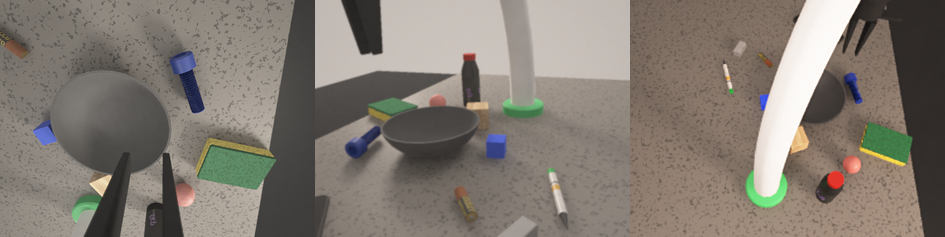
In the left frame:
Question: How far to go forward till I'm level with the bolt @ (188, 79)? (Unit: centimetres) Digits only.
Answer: 14.0

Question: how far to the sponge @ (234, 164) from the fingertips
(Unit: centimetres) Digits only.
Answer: 22.2

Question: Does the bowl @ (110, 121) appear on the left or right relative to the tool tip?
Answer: left

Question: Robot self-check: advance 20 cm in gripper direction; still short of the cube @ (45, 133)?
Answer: no

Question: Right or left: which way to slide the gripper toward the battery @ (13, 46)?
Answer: left

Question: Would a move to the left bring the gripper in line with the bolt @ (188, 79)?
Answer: no

